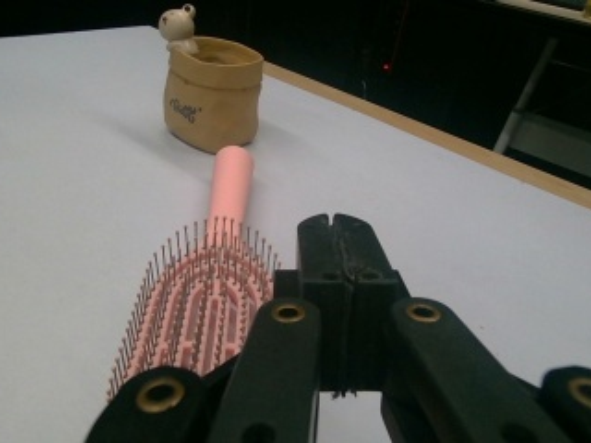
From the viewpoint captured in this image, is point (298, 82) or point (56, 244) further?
point (298, 82)

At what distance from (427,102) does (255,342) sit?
1.92 metres

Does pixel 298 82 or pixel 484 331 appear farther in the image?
pixel 298 82

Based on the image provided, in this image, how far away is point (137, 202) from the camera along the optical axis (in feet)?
0.91

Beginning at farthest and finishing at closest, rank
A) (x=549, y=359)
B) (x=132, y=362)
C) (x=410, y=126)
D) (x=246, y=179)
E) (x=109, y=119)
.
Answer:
1. (x=410, y=126)
2. (x=109, y=119)
3. (x=246, y=179)
4. (x=549, y=359)
5. (x=132, y=362)

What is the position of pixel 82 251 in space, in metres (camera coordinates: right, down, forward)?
(-0.125, 0.018, 0.234)

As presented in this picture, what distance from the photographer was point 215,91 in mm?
314

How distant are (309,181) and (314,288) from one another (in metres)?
0.26

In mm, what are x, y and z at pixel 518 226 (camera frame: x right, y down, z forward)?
(180, 4, 322)

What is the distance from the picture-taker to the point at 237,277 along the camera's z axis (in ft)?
0.69

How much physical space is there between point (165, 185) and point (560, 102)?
161.6 cm

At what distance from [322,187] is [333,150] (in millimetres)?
71

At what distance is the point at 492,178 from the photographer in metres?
0.39

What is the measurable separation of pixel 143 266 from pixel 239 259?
59mm

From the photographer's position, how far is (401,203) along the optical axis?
1.067 ft

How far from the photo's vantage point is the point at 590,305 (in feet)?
0.84

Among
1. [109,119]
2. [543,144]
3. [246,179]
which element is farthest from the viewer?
[543,144]

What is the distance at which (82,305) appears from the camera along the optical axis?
8.02 inches

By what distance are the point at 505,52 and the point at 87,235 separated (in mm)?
1643

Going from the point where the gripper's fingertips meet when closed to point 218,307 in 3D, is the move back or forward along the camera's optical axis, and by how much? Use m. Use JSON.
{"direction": "forward", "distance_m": 0.086}

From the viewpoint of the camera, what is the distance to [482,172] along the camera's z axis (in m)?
0.39

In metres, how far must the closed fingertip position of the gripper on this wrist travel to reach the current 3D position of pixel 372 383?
0.04

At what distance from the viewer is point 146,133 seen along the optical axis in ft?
1.18

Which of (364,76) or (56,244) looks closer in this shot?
(56,244)

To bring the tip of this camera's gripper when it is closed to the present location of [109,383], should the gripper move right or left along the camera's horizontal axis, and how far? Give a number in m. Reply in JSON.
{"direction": "left", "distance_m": 0.089}

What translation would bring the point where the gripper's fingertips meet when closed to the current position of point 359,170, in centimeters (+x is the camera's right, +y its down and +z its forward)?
(4.8, -5.2, 24.7)

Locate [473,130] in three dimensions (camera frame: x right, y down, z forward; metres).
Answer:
(0.736, -0.377, 1.649)
